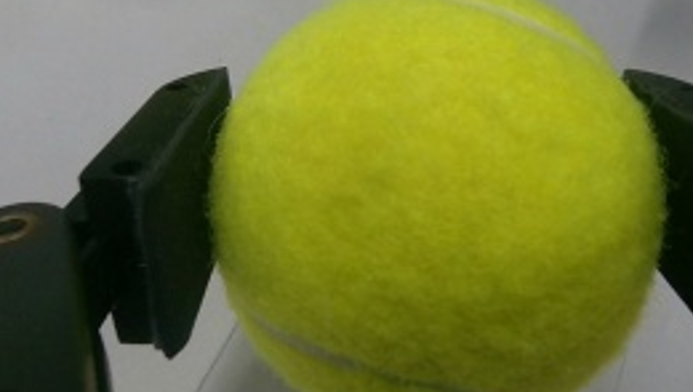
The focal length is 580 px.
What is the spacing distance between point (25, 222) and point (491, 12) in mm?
70

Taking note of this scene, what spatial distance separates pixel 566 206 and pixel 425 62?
0.027 metres

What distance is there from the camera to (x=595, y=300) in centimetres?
7.6

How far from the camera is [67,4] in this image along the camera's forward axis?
168 millimetres

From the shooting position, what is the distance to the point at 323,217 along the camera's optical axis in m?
0.078

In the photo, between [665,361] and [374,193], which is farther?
[665,361]

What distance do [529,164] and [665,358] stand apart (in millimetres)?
109

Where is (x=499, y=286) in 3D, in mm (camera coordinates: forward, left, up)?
(73, -20, -11)

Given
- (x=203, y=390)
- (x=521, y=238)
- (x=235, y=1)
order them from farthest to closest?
1. (x=235, y=1)
2. (x=203, y=390)
3. (x=521, y=238)

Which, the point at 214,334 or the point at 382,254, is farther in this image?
the point at 214,334

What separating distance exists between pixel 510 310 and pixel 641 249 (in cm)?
2.2

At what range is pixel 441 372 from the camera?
3.07 inches

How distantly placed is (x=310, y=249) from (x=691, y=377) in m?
0.126

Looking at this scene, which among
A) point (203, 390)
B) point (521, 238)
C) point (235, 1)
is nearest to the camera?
point (521, 238)

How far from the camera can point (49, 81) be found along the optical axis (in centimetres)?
15.9

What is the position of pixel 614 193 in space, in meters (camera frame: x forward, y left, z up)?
(0.076, -0.036, 0.000)

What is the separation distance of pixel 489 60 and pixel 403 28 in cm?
1.3

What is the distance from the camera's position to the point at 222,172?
91 millimetres

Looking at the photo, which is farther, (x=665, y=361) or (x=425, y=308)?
(x=665, y=361)

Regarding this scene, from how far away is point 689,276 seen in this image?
0.089m

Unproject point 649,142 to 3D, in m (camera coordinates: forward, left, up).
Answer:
(0.083, -0.045, 0.008)

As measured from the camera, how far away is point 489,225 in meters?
0.073

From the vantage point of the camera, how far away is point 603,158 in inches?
2.98
